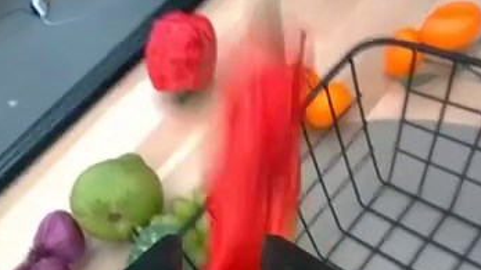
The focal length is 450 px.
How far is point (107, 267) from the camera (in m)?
0.41
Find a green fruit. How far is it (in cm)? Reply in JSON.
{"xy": [115, 200], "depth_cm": 37.9}
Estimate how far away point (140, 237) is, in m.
0.35
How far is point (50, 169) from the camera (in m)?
0.52
